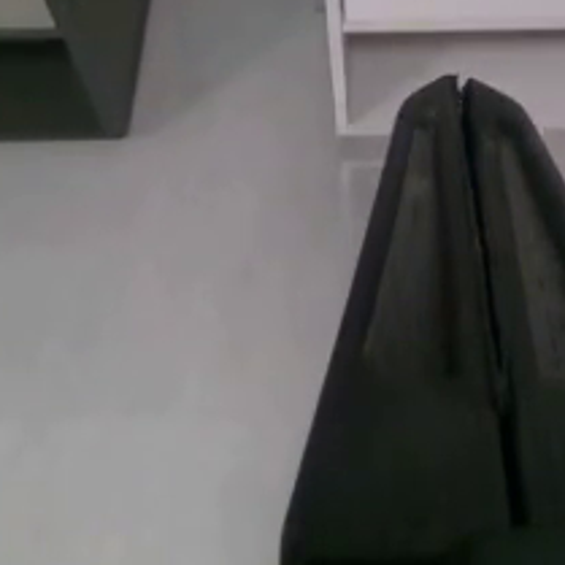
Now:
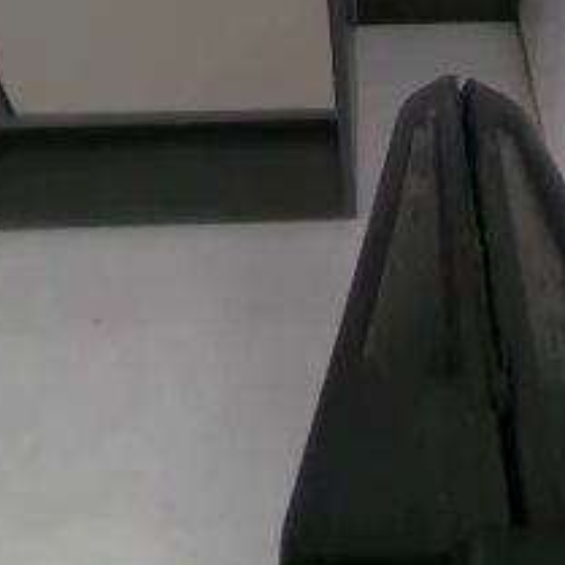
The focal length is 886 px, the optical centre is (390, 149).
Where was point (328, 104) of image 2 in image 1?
[46, 22]
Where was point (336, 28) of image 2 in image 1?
out of view
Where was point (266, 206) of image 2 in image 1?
[24, 126]
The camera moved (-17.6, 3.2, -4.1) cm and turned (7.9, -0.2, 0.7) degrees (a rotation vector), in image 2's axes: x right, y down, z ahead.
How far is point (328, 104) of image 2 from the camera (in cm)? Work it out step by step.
Same point in image 1: (46, 22)
Lens distortion: small
Without the rotation = (46, 22) rotated by (-7.9, 0.2, -0.7) degrees = (52, 149)
Disparity in x = 52 - 328 = -276 px
Pixels from centre = 52 - 390 = -338 px
Depth = (focal length * move right - pixels from centre * move ahead) / disparity = (886 * (-17.6) - (-338) * (-4.1)) / (-276) = (-15593.6 - 1385.8) / (-276) = -16979.4 / (-276) = 61.5 cm
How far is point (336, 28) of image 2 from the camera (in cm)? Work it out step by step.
Same point in image 1: out of view, so can't triangulate
Depth ≈ 57.2 cm
